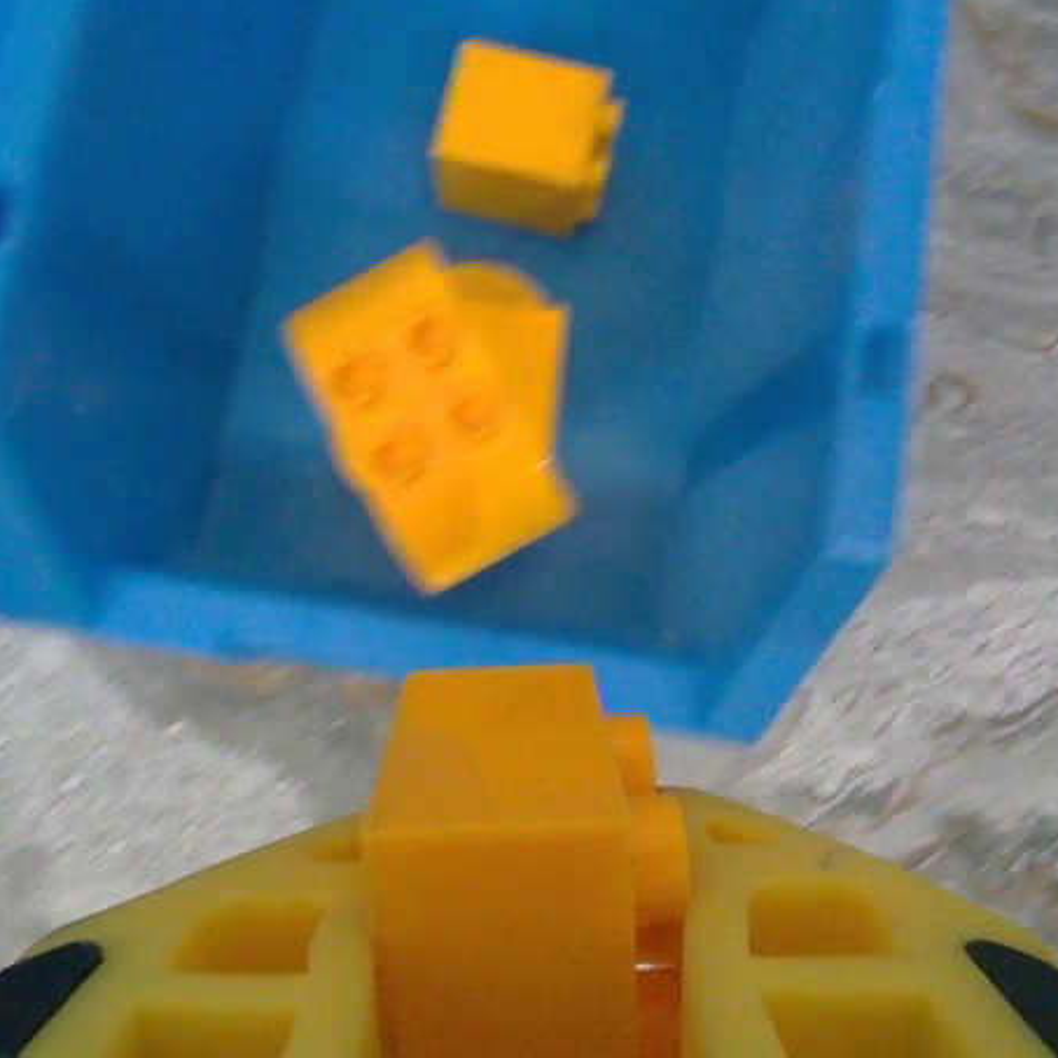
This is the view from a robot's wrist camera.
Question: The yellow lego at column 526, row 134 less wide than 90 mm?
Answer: yes

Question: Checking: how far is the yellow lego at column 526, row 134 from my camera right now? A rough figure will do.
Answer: Close to 23 cm.

